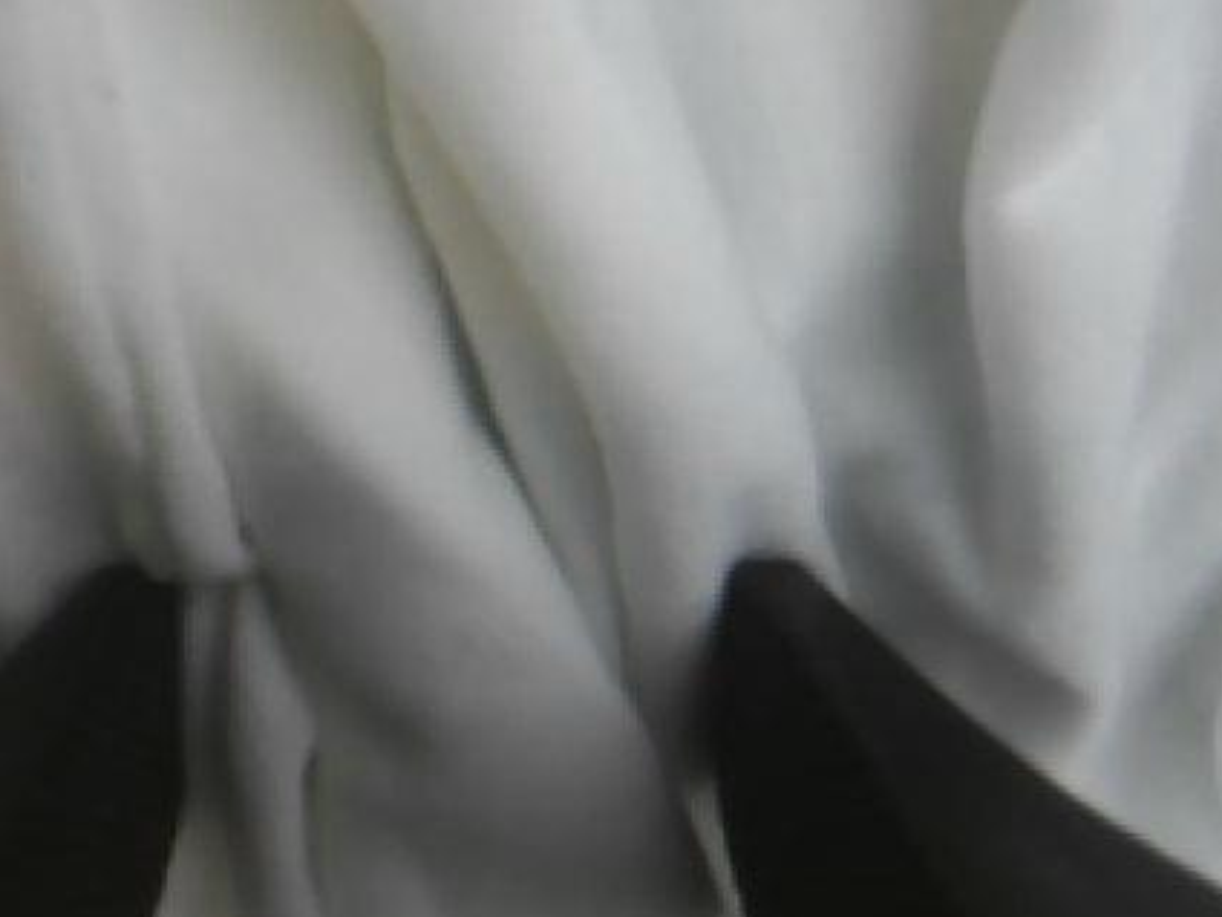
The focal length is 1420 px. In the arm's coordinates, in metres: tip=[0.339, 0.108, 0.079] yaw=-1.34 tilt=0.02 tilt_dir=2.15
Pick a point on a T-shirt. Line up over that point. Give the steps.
T-shirt: pixel (459, 246)
Going straight down, the gripper lands at: (465, 663)
Offset right in the picture ≈ 0.000 m
Offset up in the picture ≈ 0.038 m
Picture right, in the arm's axes = (cos(yaw), sin(yaw)) = (cos(-1.34), sin(-1.34)) = (0.229, -0.973)
Picture up, in the arm's axes = (-sin(yaw), cos(yaw)) = (0.973, 0.229)
Move = offset right * picture right + offset up * picture up = 0.000 * (0.229, -0.973) + 0.038 * (0.973, 0.229) = (0.037, 0.009) m
New position = tip + move = (0.339, 0.108) + (0.037, 0.009) = (0.376, 0.117) m
Length of the move = sqrt(0.037^2 + 0.009^2) = 0.038 m
Lined up before moving (within 0.02 m)? 0.038 >= 0.02, so no
